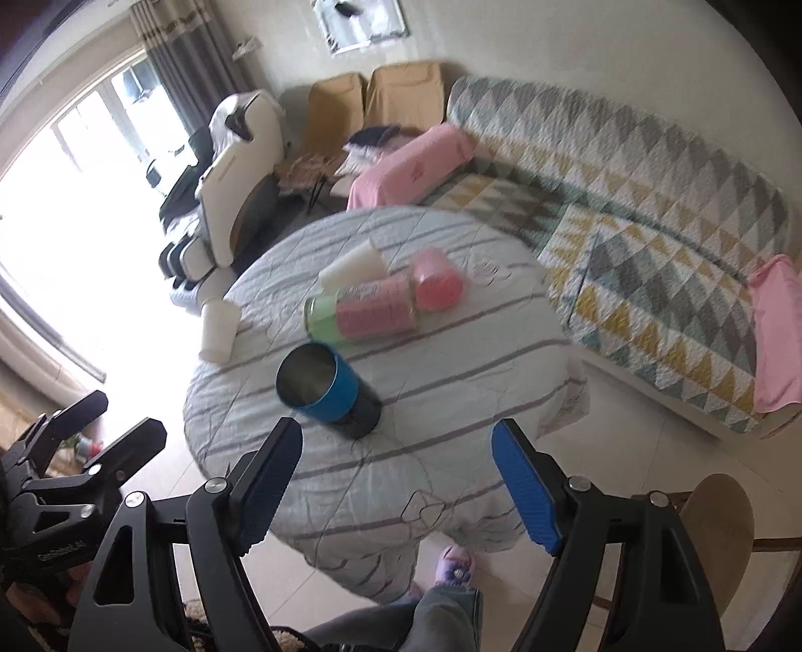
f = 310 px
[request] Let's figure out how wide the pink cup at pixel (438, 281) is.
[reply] Approximately 6.0 centimetres.
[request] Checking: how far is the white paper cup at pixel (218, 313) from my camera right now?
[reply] Approximately 42.1 centimetres.
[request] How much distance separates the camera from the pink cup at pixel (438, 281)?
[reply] Approximately 35.8 centimetres.
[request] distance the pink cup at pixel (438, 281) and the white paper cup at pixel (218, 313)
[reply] Approximately 33.1 centimetres.
